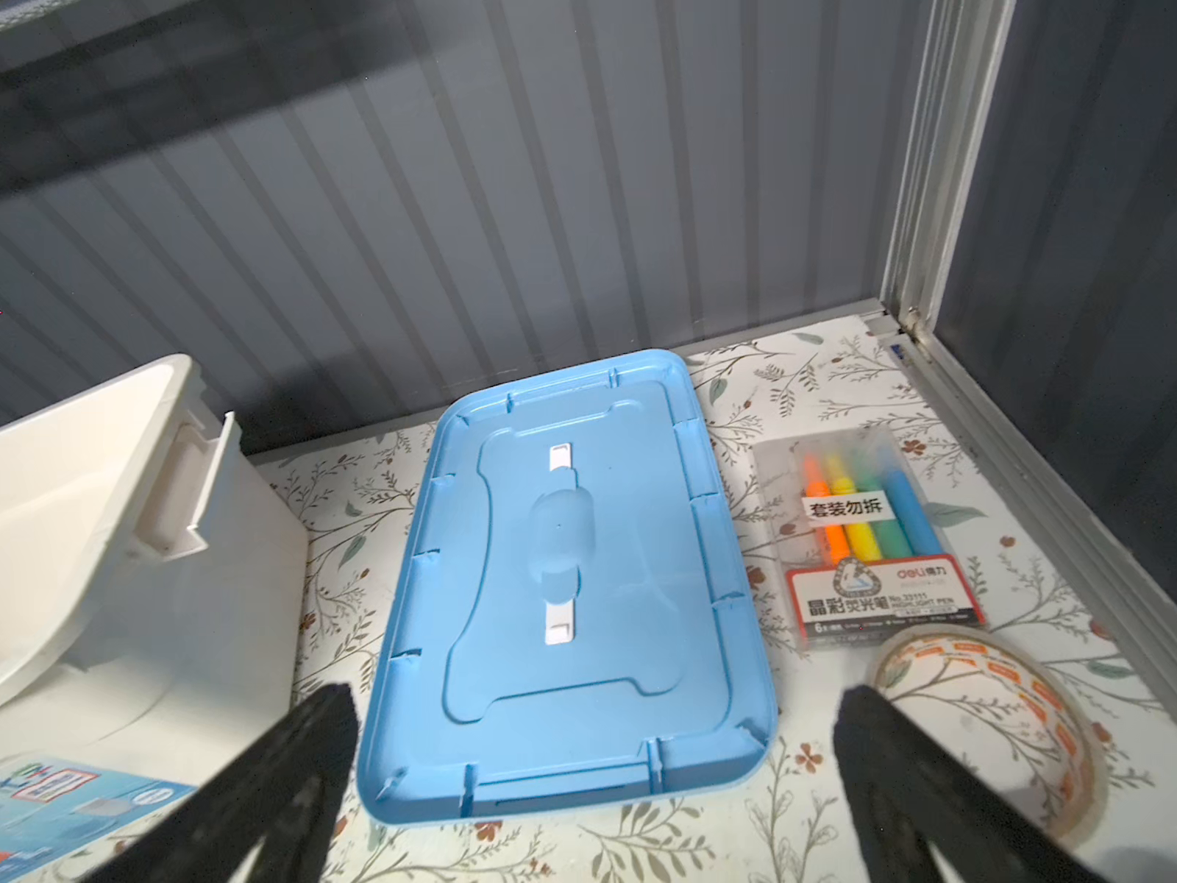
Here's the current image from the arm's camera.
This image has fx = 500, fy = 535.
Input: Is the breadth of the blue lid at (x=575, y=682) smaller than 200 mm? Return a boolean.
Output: false
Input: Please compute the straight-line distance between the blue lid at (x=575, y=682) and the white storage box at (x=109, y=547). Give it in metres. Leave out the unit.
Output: 0.24
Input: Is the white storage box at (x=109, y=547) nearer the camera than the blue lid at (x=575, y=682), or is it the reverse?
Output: white storage box
